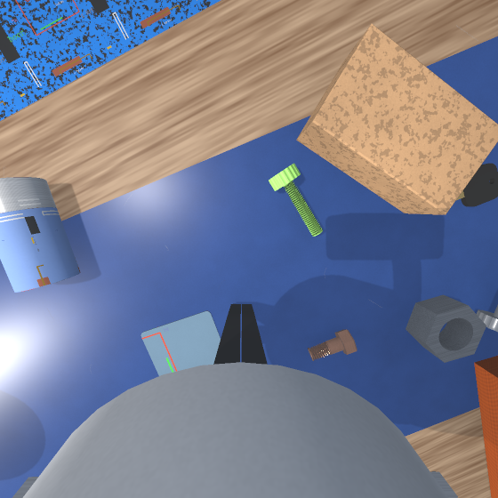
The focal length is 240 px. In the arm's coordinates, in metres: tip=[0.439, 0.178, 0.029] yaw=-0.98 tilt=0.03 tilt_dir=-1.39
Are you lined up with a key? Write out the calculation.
Key: pixel (481, 187)
Spot straight below the gripper: (241, 302)
Error right in the image ≈ 0.166 m
Error up in the image ≈ 0.086 m
Image right, in the arm's axes = (cos(yaw), sin(yaw)) = (cos(-0.98), sin(-0.98)) = (0.557, -0.830)
Image up, in the arm's axes = (-sin(yaw), cos(yaw)) = (0.830, 0.557)
Move = error right × image right + error up × image up = 0.166 × (0.557, -0.830) + 0.086 × (0.830, 0.557) = (0.164, -0.090) m
Goal = tip + move = (0.439, 0.178) + (0.164, -0.090) = (0.603, 0.088) m
Distance to move = √(0.164² + (-0.090)²) = 0.187 m
Lined up (within 0.02 m)? 0.187 ≥ 0.02, so no
